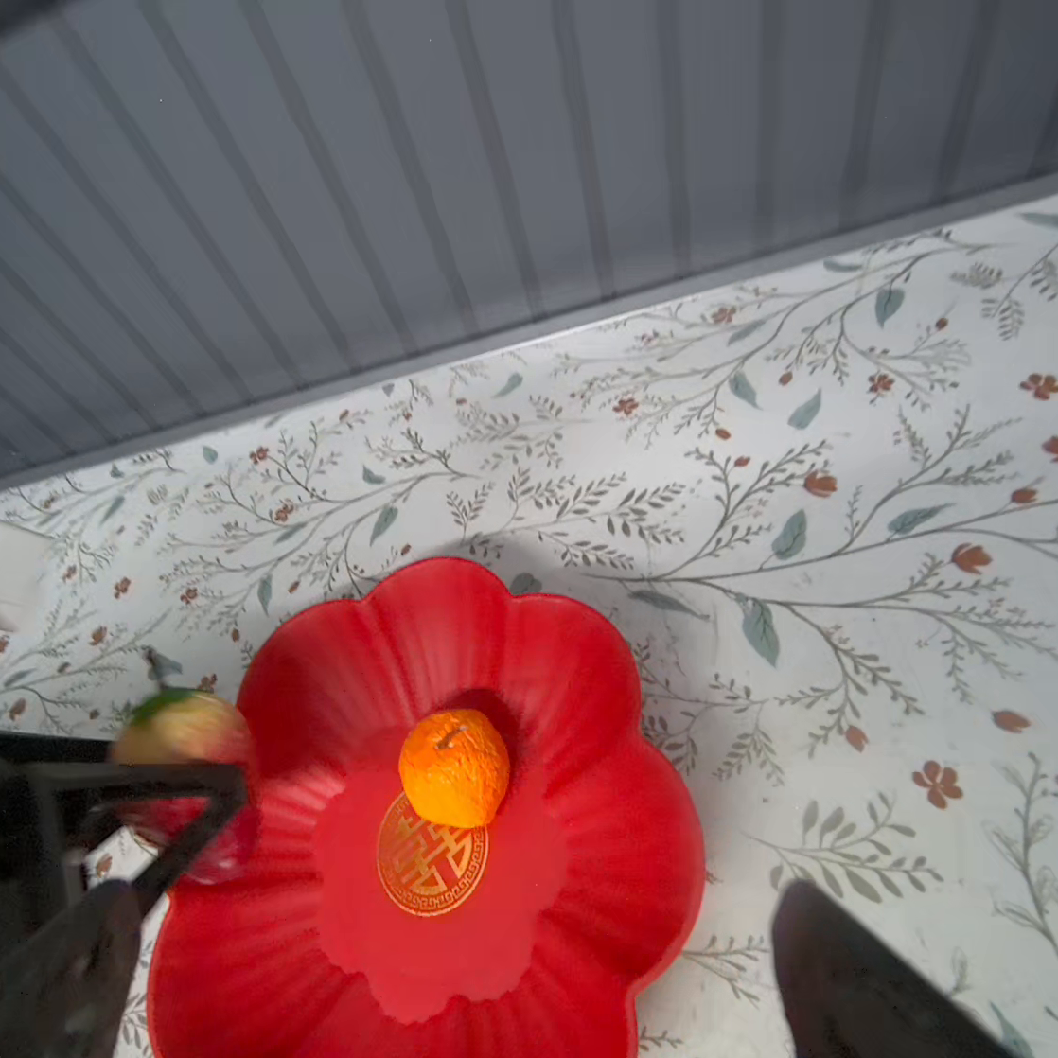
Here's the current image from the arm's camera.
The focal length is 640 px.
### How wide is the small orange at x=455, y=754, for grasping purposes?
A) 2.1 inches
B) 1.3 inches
A

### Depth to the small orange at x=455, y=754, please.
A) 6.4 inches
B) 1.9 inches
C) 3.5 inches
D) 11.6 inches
D

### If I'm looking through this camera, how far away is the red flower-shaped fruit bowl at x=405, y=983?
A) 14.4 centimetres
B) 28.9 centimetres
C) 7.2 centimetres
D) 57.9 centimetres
B

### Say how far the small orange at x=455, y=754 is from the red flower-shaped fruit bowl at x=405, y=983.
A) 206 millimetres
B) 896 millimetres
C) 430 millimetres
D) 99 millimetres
D

